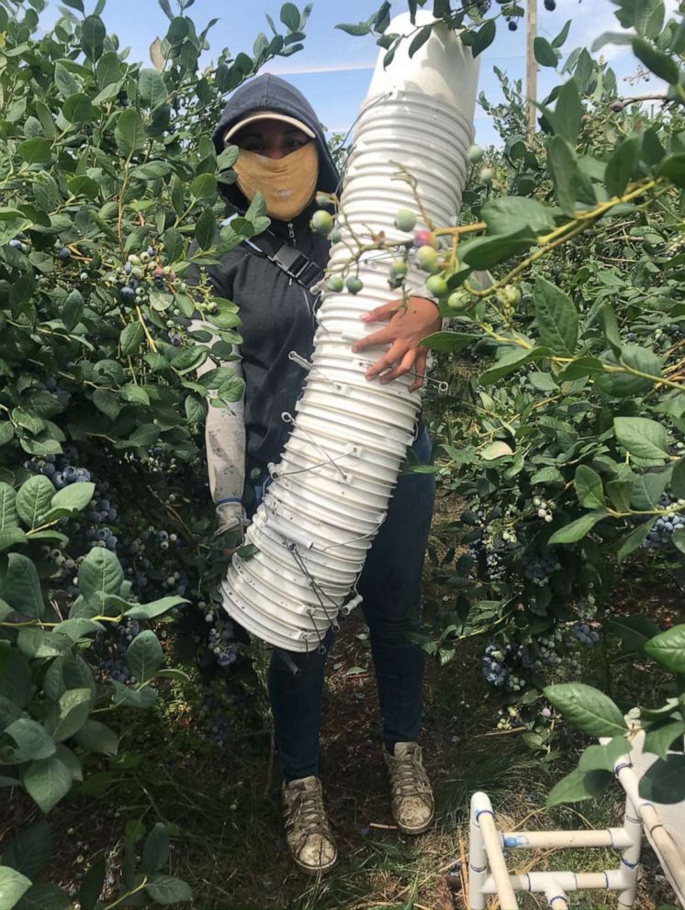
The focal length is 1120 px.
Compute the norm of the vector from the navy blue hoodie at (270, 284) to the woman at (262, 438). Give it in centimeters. 30.9 cm.
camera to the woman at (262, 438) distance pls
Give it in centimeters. 225.9 cm.
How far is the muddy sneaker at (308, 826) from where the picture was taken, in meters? 2.437 m.
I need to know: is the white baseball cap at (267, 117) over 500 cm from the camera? No.
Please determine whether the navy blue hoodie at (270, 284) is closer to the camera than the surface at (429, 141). No.
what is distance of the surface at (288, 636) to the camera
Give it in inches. 77.1 in.
